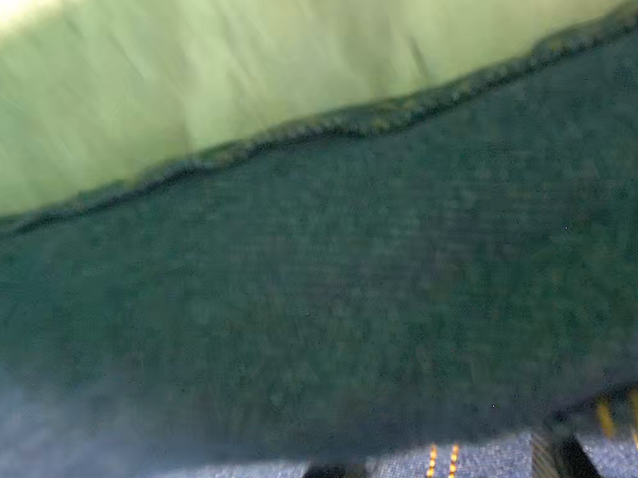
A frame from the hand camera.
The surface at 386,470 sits 11.5 cm from the camera.
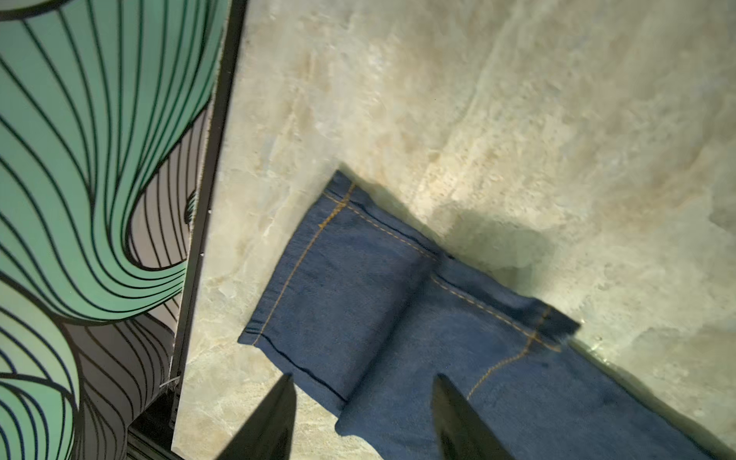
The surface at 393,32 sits 12.8 cm from the camera.
